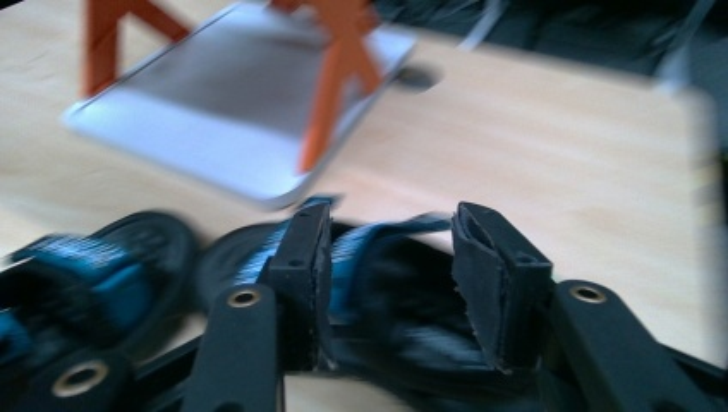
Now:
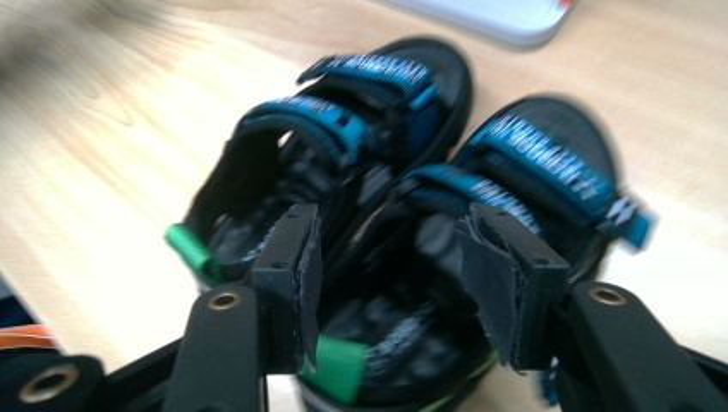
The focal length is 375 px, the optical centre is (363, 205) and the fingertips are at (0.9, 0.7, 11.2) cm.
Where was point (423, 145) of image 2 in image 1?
[137, 318]
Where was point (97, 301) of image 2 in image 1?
out of view
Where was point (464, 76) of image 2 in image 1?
[190, 243]
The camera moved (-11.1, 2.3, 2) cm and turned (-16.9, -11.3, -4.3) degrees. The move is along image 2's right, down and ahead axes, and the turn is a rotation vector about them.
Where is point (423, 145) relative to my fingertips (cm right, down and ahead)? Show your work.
Same point in image 1: (137, 318)
Lens distortion: small
Corrected for the turn = (137, 318) rotated by (16.9, 11.3, 4.3) degrees = (231, 187)
Parallax in x = 231 - 423 = -192 px
Pixels from centre = 231 - 363 = -132 px
Depth = (focal length · move right - pixels from centre · move ahead) / parallax = (375 · (-11.1) - (-132) · 2) / (-192) = (-4162.5 - (-264)) / (-192) = -3898.5 / (-192) = 20.3 cm
Right of the camera = (x - centre x) · depth / focal length = (423 - 363) · 20.3 / 375 = 3.2 cm
Down from the camera = (y - centre y) · depth / focal length = (145 - 205) · 20.3 / 375 = -3.2 cm
From the fingertips = (right, down, depth) - fingertips = (3.2, -3.2, 20.3) - (0.9, 0.7, 11.2) = (2.3, -3.9, 9.1) cm
Between the fingers? no
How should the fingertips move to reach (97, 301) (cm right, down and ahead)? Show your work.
Same point in image 1: out of view, so can't triangulate
Depth by eye ≈ 21.9 cm
Right of the camera ≈ -15.8 cm
Down from the camera ≈ 5.7 cm
From the fingertips = (right, down, depth) - fingertips = (-15.8, 5.7, 21.9) - (0.9, 0.7, 11.2) = (-16.7, 5.0, 10.7) cm
Between the fingers? no
